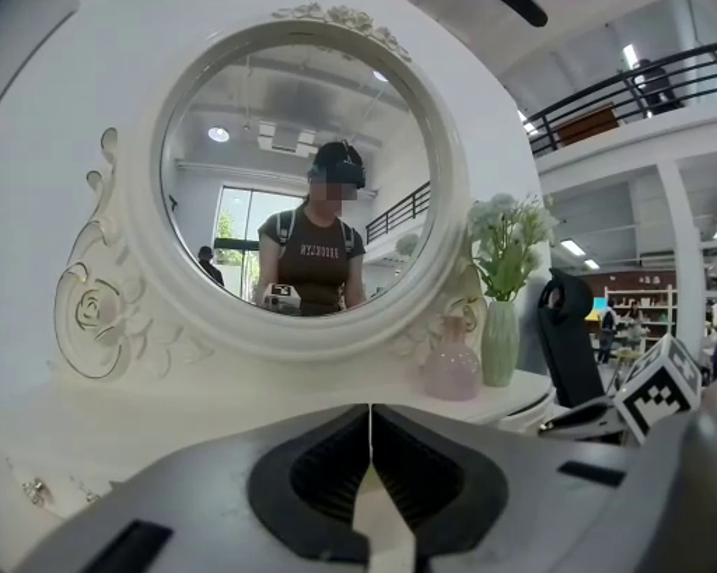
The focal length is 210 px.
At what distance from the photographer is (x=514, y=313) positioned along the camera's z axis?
0.850ft

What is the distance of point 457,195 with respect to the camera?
1.100 feet

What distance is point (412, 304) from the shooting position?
0.937ft

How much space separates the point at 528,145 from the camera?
0.68 m

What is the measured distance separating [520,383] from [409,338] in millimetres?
194

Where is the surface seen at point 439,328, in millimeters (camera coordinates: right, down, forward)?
(130, 67, 322)

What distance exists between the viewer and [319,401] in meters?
0.23

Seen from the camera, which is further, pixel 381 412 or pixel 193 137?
pixel 193 137

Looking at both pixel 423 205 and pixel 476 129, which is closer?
pixel 423 205

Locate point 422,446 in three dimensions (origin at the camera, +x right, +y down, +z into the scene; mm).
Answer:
(23, 57, 62)

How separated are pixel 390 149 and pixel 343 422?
0.42 metres

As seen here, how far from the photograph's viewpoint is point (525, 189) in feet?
1.93

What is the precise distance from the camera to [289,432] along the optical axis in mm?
71

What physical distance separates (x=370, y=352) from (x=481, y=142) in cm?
63.3

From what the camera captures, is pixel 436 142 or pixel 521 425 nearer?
pixel 521 425

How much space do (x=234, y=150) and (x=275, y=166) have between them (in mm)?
66

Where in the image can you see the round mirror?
(237, 122)

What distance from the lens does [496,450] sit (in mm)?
50
